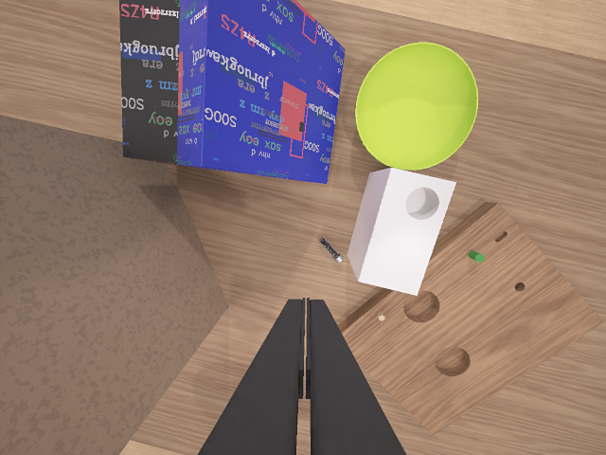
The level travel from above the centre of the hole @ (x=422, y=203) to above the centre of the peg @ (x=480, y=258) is 91 millimeters.
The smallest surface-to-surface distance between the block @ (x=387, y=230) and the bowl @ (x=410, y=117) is 6 millimeters.
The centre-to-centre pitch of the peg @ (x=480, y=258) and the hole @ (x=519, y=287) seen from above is 56 millimeters.
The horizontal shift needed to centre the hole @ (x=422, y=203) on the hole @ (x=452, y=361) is 181 millimeters.
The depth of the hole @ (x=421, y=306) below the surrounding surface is 12 millimeters.
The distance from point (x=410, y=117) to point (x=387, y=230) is 122 millimeters.
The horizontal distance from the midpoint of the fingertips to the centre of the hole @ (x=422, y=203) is 89 millimeters.
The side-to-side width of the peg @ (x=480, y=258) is 8 millimeters.
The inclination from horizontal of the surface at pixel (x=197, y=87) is 38°.
